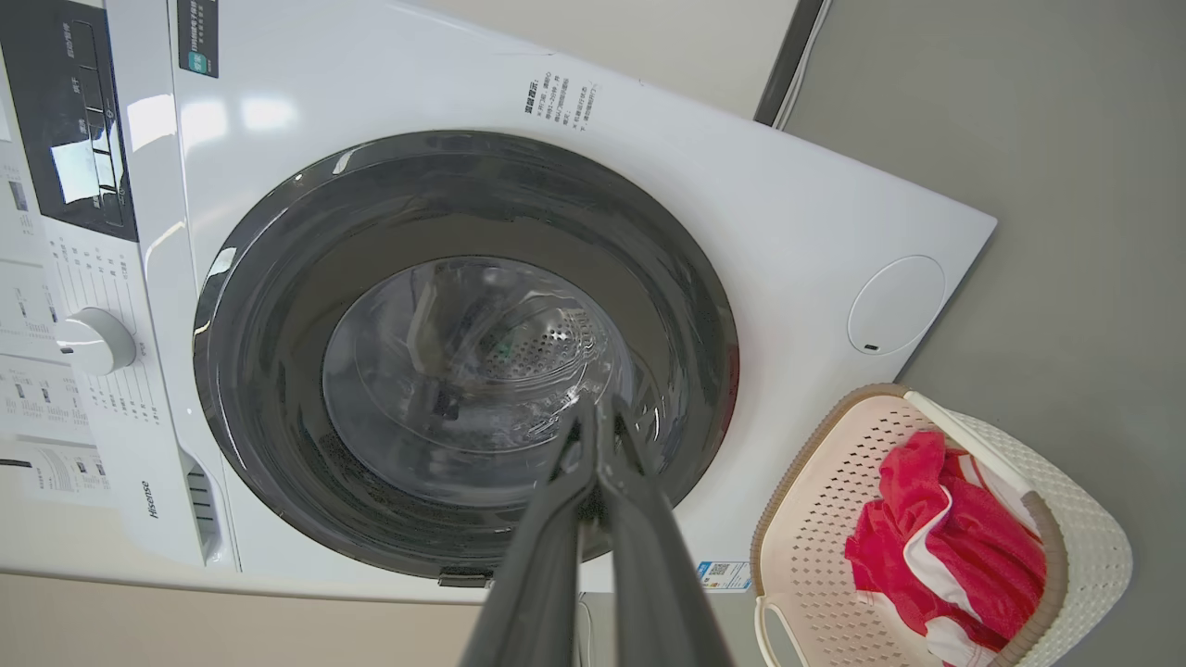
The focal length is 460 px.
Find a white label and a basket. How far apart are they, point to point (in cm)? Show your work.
White label: at (561, 95), depth ≈ 31.4 cm
Basket: at (846, 633), depth ≈ 47.3 cm
Offset across the image ≈ 55.5 cm
Depth offset = 47.3 - 31.4 = 15.9 cm
Straight-line distance = √(offset across the image² + depth offset²) = √(55.5² + 15.9²) = 57.7 cm
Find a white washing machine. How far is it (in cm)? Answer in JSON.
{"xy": [410, 232], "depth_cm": 34.0}
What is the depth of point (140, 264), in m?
0.347
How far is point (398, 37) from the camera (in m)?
0.286
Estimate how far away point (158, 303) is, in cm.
36.3
